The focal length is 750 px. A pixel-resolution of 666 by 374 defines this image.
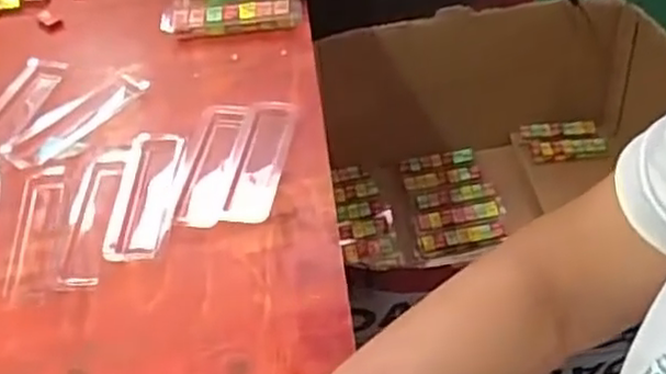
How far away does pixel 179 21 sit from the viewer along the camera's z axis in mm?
762

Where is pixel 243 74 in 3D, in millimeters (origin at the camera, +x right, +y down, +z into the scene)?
(-88, -110, 729)

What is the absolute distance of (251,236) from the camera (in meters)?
0.585

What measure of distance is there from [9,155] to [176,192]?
0.490 ft

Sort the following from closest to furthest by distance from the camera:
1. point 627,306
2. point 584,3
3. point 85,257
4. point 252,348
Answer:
point 627,306 → point 252,348 → point 85,257 → point 584,3

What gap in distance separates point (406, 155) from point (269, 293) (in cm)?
66.1

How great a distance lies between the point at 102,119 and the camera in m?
0.690

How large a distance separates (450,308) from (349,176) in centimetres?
76.6

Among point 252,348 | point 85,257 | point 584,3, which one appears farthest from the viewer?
point 584,3

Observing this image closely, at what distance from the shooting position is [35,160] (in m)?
0.651

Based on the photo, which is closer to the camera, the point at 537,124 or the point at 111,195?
the point at 111,195

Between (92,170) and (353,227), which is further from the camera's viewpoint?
(353,227)

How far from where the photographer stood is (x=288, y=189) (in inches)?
24.03

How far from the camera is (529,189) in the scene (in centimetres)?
112.9

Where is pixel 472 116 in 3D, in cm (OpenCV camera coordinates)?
(21.4, -10.8, 114.5)

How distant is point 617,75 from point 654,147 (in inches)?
32.65

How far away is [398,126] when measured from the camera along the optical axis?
1131mm

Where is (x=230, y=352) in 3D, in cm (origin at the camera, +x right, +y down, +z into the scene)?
(-7.1, 11.5, 51.9)

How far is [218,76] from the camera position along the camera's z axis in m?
0.726

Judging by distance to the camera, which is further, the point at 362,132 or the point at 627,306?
the point at 362,132

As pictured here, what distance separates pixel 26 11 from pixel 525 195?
2.378 feet

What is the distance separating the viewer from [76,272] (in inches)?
22.39

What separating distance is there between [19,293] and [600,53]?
86.1 centimetres
